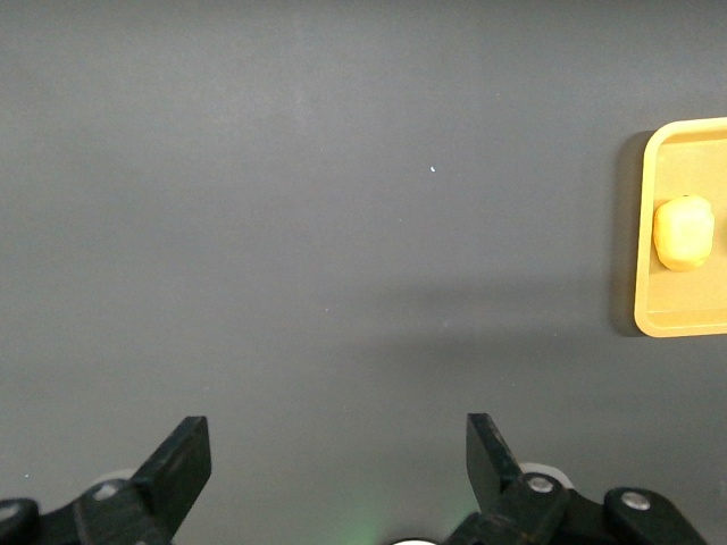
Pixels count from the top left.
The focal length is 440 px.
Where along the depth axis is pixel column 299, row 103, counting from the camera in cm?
~52.9 centimetres
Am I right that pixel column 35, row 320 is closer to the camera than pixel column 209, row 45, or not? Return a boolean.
false
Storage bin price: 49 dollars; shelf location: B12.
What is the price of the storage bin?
49 dollars
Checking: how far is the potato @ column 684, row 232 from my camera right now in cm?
~50.7 centimetres
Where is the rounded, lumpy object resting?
It is in the tray at the right side of the view.
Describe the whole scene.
A plain grey surface fills most of the view, with a yellow tray partly visible at the right edge holding a rounded yellow object. Two black gripper fingers reach in from the bottom, and nothing is held between them.
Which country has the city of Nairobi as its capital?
Kenya
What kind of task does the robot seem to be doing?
Possibly picking or placing an object
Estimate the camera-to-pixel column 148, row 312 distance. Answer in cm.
~59.4 centimetres
